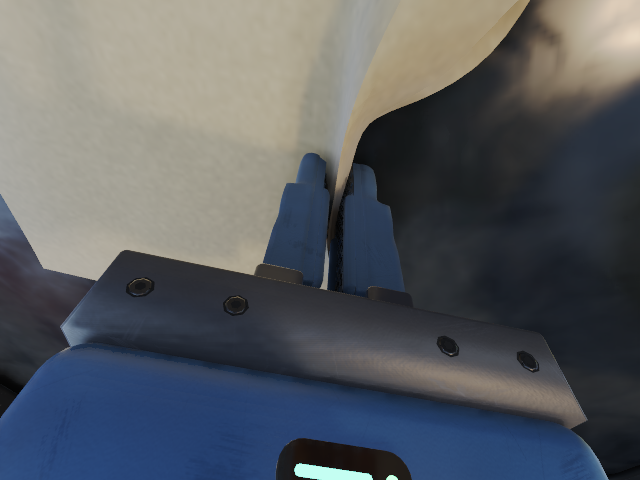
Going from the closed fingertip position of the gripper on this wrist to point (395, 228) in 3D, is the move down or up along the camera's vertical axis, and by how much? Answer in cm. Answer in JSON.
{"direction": "down", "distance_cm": 2.0}

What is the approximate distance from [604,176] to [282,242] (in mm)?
138

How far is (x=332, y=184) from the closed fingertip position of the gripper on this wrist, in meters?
0.023

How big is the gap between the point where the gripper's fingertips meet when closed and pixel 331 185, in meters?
0.020

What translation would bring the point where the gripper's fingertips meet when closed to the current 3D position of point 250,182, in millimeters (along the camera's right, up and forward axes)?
(-39, 2, 4)

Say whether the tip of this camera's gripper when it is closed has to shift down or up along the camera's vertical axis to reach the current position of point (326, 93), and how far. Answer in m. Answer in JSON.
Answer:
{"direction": "up", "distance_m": 0.030}

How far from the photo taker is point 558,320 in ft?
0.619

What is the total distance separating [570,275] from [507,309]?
0.121 feet

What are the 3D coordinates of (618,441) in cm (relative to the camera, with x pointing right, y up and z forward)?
(24.7, -16.6, 26.6)

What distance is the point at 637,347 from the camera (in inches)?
7.64

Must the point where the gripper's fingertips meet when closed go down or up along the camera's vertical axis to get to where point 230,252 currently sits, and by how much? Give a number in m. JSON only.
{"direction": "down", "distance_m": 0.033}

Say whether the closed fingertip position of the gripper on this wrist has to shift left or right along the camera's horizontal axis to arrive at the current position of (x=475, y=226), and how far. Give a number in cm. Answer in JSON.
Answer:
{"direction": "right", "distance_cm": 7.0}

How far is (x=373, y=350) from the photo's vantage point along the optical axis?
0.200 feet

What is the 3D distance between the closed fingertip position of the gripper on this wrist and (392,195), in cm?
2.9

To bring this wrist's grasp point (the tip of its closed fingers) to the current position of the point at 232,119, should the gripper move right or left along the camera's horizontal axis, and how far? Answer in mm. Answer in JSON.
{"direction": "left", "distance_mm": 43}

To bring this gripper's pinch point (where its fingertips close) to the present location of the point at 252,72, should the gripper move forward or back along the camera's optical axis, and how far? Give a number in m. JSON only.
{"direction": "back", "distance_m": 0.027}

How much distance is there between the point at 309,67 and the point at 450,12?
51 millimetres

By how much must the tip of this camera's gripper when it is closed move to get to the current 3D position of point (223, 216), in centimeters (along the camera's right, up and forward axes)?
(-5.7, -1.3, 1.9)

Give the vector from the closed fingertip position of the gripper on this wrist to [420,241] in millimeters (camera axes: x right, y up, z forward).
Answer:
(46, -26, 15)

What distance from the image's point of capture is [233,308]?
0.199ft
